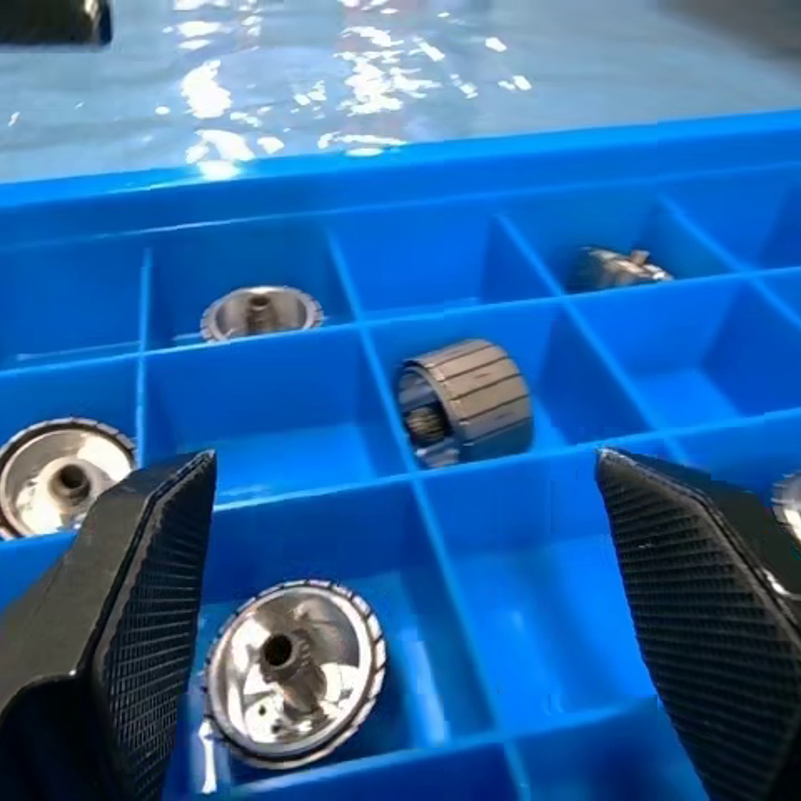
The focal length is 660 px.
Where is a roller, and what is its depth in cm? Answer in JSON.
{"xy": [294, 666], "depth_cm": 11.9}
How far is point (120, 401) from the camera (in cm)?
16.1
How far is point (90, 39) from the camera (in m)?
0.090
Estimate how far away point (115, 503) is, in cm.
8.0
